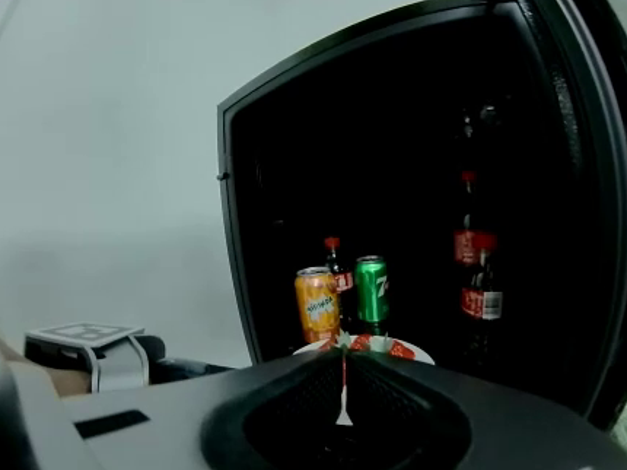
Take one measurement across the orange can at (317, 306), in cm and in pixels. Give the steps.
Real size ≈ 6.2 cm
Opposite edges: (297, 309), (339, 303)
Apparent size = √((339 − 297)² + (309 − 303)²) = 42 px
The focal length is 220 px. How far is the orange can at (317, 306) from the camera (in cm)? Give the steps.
Depth = focal length × real size / apparent size = 220 × 6.2 / 42 = 32.5 cm
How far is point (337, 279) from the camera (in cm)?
36.3
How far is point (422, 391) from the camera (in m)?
0.068
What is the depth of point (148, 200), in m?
0.418
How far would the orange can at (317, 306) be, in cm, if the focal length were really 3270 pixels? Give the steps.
Depth = focal length × real size / apparent size = 3270 × 6.2 / 42 = 482.7 cm
